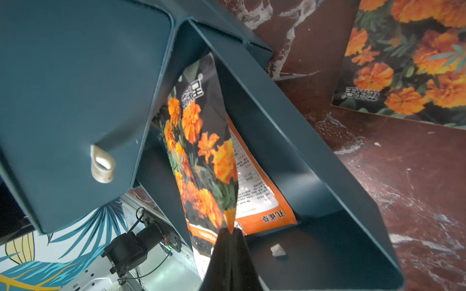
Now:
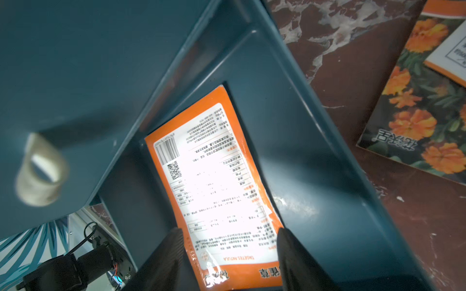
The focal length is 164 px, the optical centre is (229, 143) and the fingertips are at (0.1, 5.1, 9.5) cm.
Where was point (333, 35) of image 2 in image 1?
[300, 5]
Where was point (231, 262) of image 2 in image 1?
[241, 215]
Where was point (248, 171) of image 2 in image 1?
[239, 144]
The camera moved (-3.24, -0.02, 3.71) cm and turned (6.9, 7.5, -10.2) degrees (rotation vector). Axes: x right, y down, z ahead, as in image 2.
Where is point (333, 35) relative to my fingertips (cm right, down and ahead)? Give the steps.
Match in image 1: (300, 5)
Lens distortion: small
Corrected for the turn = (300, 5) rotated by (-6.9, -7.5, 10.2) degrees = (290, 52)
Shift in x = 290 - 333 = -43 px
Pixels from centre = 290 - 229 = 61 px
Depth = (focal length × move right - pixels from centre × move ahead) / shift = (164 × (-3.24) - 61 × 3.71) / (-43) = (-531.36 - 226.31) / (-43) = -757.67 / (-43) = 17.6 cm
Right of the camera ≈ 11.3 cm
Down from the camera ≈ -10.8 cm
Offset = (right, down, depth) - fingertips = (11.3, -10.8, 17.6) - (0.1, 5.1, 9.5) = (11.2, -15.9, 8.1) cm
Is that point where the fingertips would close? no
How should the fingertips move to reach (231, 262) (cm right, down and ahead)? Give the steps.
Match in image 1: (241, 215)
Lens distortion: small
Corrected for the turn = (241, 215) rotated by (-6.9, -7.5, 10.2) degrees = (204, 239)
Shift in x = 204 - 231 = -27 px
Pixels from centre = 204 - 229 = -25 px
Depth = (focal length × move right - pixels from centre × move ahead) / shift = (164 × (-3.24) - (-25) × 3.71) / (-27) = (-531.36 - (-92.75)) / (-27) = -438.61 / (-27) = 16.2 cm
Right of the camera ≈ 0.2 cm
Down from the camera ≈ 11.0 cm
Offset = (right, down, depth) - fingertips = (0.2, 11.0, 16.2) - (0.1, 5.1, 9.5) = (0.1, 5.9, 6.7) cm
Is that point where the fingertips would close? no
